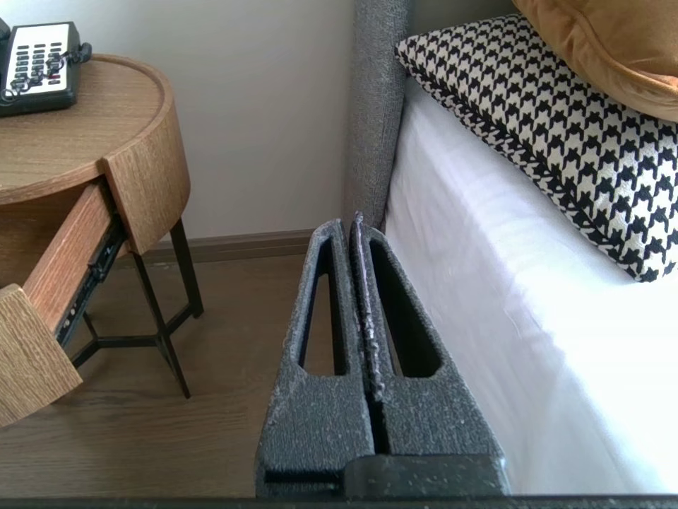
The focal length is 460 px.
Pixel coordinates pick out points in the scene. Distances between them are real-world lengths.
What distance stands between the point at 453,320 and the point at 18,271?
1.722 feet

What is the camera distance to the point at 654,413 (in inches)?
12.73

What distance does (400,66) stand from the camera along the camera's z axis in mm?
667

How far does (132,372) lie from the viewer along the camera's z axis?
98.1cm

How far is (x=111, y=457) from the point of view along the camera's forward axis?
856 millimetres

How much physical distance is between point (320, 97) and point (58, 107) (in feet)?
1.775

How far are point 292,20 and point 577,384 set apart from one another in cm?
79.3

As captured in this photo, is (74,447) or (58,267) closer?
(58,267)

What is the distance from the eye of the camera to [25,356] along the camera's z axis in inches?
15.33

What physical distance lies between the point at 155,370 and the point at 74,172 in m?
0.608

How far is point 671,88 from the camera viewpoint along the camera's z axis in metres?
0.319

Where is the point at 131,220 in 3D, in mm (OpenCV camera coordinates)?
(-268, -45, 580)

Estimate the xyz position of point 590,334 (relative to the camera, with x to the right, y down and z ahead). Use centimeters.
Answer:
(19.9, 6.3, 37.3)

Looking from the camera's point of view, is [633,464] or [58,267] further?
[58,267]

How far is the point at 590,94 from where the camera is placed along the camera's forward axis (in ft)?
1.485

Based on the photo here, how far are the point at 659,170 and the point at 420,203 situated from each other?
1.005 feet

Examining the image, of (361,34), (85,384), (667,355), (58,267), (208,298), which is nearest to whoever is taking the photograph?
(667,355)

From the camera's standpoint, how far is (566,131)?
43.6cm

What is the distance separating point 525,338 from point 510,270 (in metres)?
0.065

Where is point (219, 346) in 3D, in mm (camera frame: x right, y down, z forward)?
(-274, 211, 1038)

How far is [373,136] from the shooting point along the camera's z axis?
75.5 centimetres

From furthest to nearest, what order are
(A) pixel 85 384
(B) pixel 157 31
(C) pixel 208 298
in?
(C) pixel 208 298 > (A) pixel 85 384 > (B) pixel 157 31

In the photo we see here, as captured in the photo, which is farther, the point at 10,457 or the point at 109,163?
the point at 10,457
